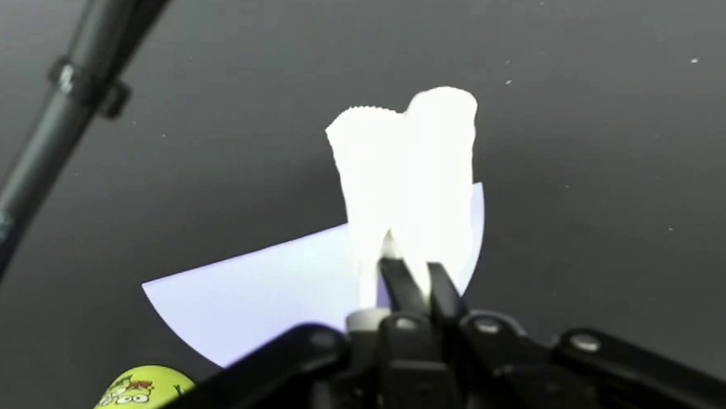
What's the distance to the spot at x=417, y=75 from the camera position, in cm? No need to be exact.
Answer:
Approx. 42 centimeters
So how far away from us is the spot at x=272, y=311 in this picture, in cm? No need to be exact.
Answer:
Approx. 45 centimeters
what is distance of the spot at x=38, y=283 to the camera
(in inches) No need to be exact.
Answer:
Approx. 17 inches
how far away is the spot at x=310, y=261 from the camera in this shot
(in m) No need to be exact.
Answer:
Approx. 0.44 meters
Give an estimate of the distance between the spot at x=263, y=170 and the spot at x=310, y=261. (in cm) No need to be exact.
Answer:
Approx. 8 centimeters
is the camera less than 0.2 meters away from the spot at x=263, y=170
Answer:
No
